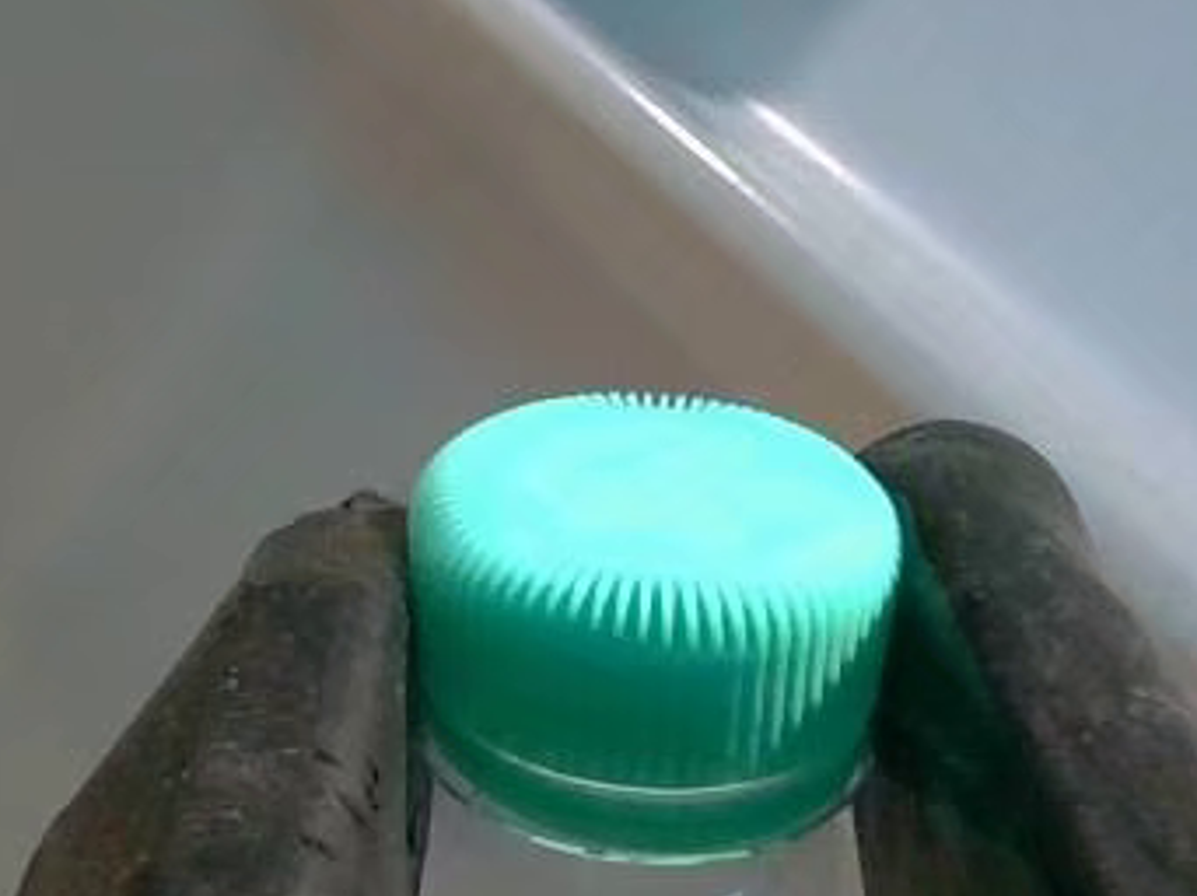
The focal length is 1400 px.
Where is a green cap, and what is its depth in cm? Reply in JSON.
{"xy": [645, 575], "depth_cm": 7.8}
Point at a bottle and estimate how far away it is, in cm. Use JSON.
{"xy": [593, 785], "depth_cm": 8.0}
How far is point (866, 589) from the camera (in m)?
0.079
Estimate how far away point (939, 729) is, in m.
0.075
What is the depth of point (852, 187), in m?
0.223
